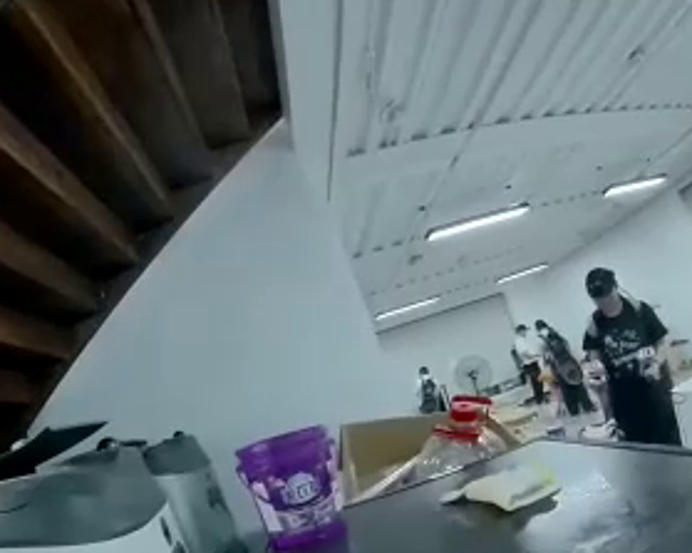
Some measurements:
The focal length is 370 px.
In terms of distance to the camera, between the spot at (202, 472) and the spot at (437, 199) the larger belongs to the spot at (437, 199).
Seen from the camera, the spot at (16, 140) lies at a depth of 31.9 inches.
Between the spot at (127, 271) and the spot at (482, 179), the one more in the foreground is the spot at (127, 271).
Relative to the camera, the spot at (97, 489) sits at a depth of 14.5 inches.
The spot at (137, 484) lies at roughly 18.0 inches from the camera.
Measured in 3D, the distance from the spot at (482, 179) to the spot at (16, 140) is 143.6 inches.
